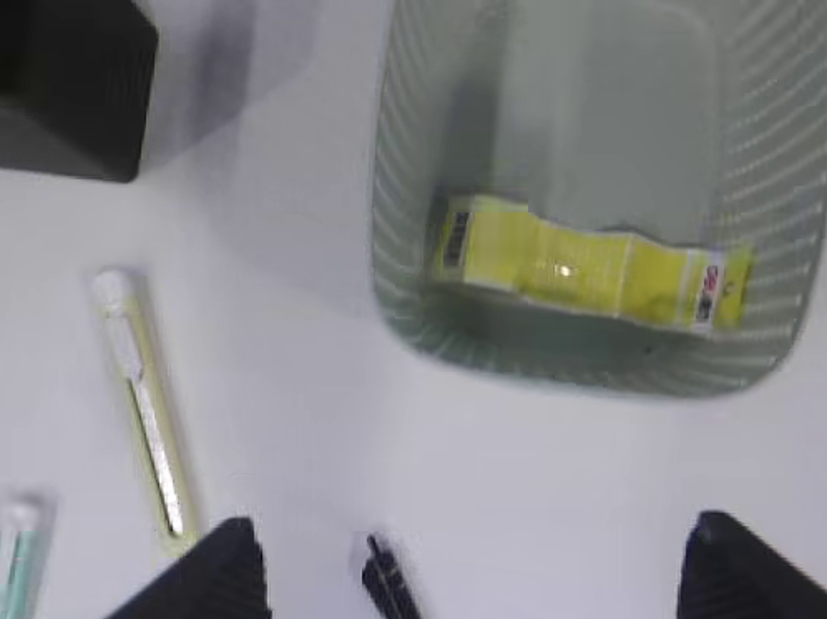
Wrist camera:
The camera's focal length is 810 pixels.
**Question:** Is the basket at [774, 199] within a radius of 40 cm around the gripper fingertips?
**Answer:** yes

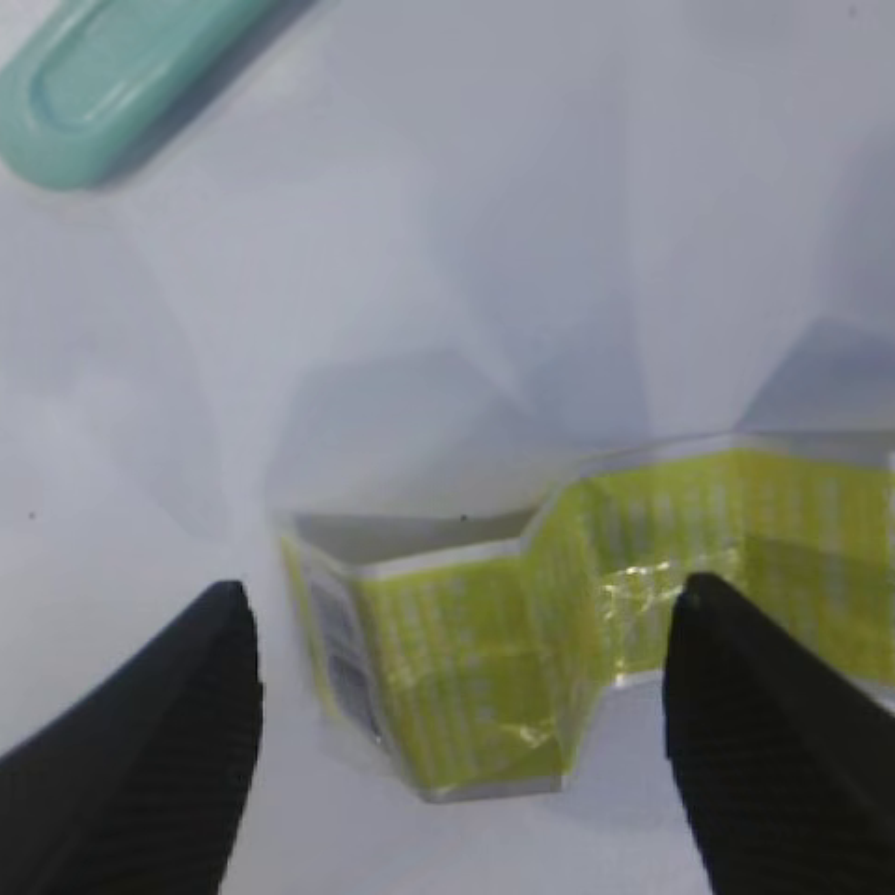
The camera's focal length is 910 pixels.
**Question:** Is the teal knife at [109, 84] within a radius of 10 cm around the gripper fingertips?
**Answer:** yes

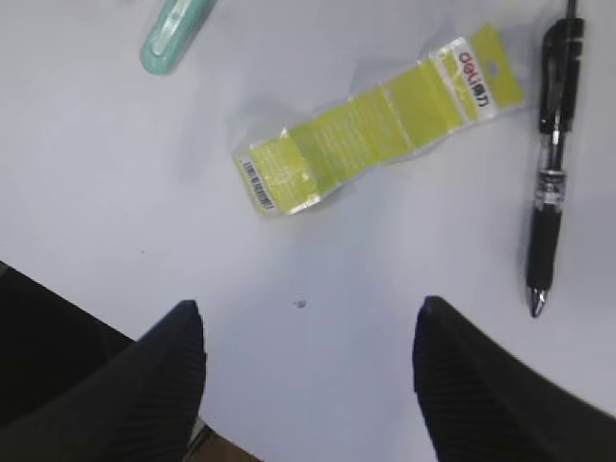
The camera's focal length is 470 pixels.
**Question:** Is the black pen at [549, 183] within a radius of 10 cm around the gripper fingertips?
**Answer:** no

